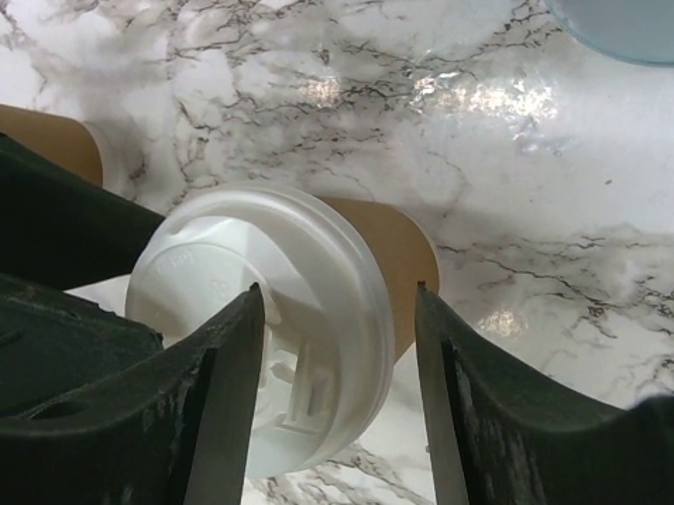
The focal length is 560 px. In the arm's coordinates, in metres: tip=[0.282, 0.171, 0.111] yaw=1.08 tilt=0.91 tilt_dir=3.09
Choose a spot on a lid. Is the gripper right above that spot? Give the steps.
Lid: pixel (272, 243)
Where the gripper would land: (337, 304)
Offset right in the image: about -0.017 m
Offset up in the image: about 0.016 m
Image right, in the arm's axes = (cos(yaw), sin(yaw)) = (cos(1.08), sin(1.08)) = (0.471, 0.882)
Image up, in the arm's axes = (-sin(yaw), cos(yaw)) = (-0.882, 0.471)
Move = offset right * image right + offset up * image up = -0.017 * (0.471, 0.882) + 0.016 * (-0.882, 0.471) = (-0.022, -0.007) m
Target = tip + move = (0.282, 0.171) + (-0.022, -0.007) = (0.260, 0.164) m
Distance to move = sqrt((-0.022)^2 + (-0.007)^2) = 0.023 m
Lined up (within 0.02 m)? 0.023 >= 0.02, so no
